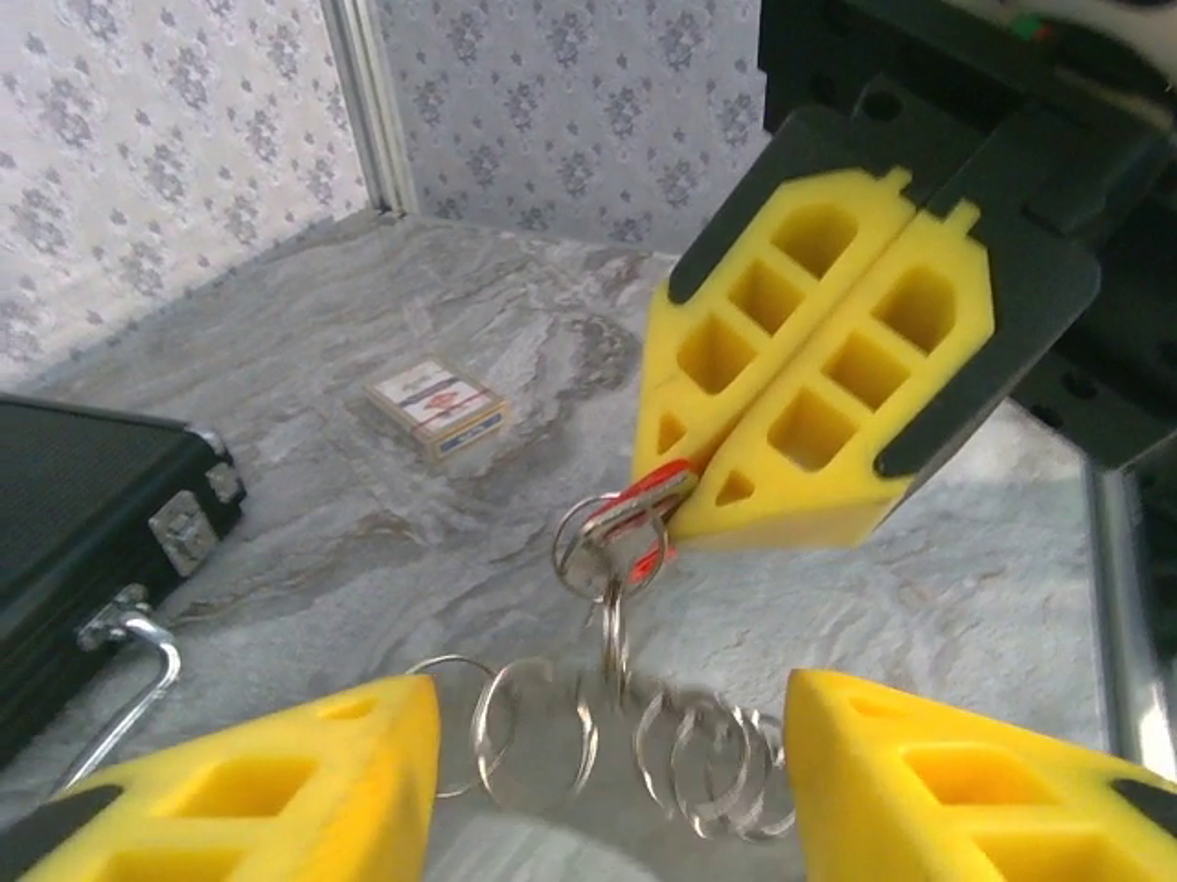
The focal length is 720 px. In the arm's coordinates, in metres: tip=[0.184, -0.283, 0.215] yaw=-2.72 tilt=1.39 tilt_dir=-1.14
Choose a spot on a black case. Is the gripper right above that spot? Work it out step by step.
Black case: at (116, 500)
Spot straight below the gripper: below the image
Gap right in the image ≈ -0.238 m
Gap up in the image ≈ 0.199 m
Image right, in the arm's axes = (cos(yaw), sin(yaw)) = (cos(-2.72), sin(-2.72)) = (-0.912, -0.409)
Image up, in the arm's axes = (-sin(yaw), cos(yaw)) = (0.409, -0.912)
Move = gap right × image right + gap up × image up = -0.238 × (-0.912, -0.409) + 0.199 × (0.409, -0.912) = (0.298, -0.084) m
Goal = tip + move = (0.184, -0.283) + (0.298, -0.084) = (0.482, -0.367) m
Length of the move = √(0.298² + (-0.084)²) = 0.310 m
Lined up (within 0.02 m)? 0.310 ≥ 0.02, so no
